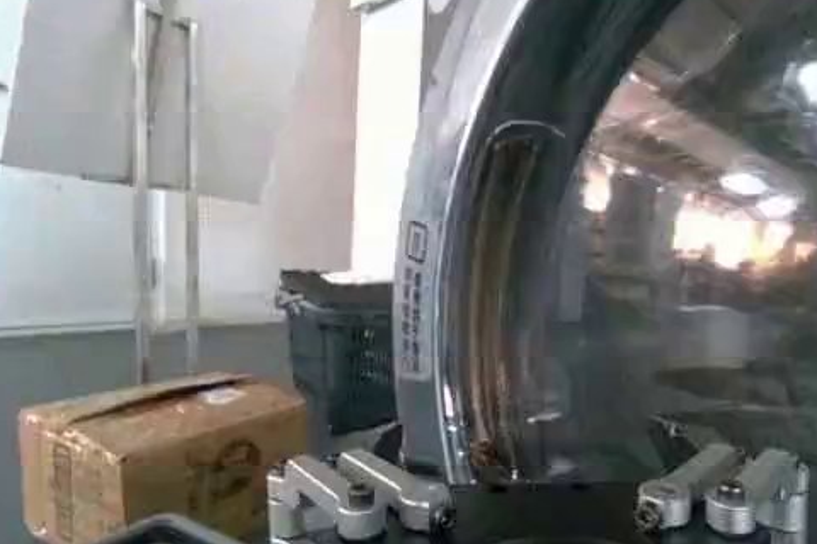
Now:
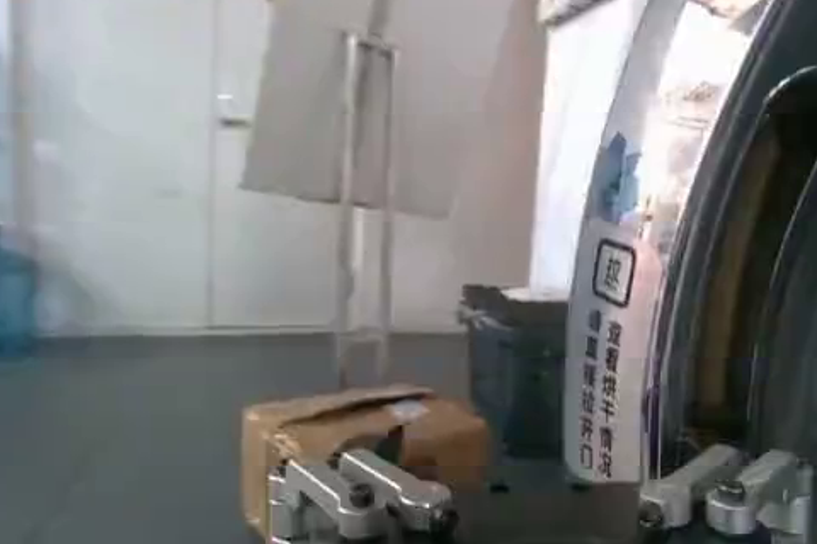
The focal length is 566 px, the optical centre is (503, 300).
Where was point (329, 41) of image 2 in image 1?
[113, 3]
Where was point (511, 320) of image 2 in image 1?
[331, 303]
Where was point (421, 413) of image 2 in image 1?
[235, 398]
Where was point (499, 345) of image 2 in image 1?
[319, 328]
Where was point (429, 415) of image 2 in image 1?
[245, 399]
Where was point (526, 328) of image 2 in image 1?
[347, 311]
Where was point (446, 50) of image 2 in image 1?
[250, 28]
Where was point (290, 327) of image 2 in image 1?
[76, 324]
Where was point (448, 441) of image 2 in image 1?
[264, 420]
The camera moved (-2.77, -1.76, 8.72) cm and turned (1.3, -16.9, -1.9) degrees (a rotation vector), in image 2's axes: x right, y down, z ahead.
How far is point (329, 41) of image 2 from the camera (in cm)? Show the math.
In image 1: (113, 3)
Lens distortion: small
Without the rotation = (113, 3) rotated by (-1.3, 16.9, 1.9) degrees = (333, 49)
Disparity in y = 49 - 41 = 8 px, too small to triangulate
Depth by eye ≈ 114.8 cm
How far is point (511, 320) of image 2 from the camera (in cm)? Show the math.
In image 1: (331, 303)
Lens distortion: small
Without the rotation = (331, 303) rotated by (-1.3, 16.9, 1.9) degrees = (503, 313)
Disparity in x = 503 - 511 = -8 px, too small to triangulate
Depth by eye ≈ 131.8 cm
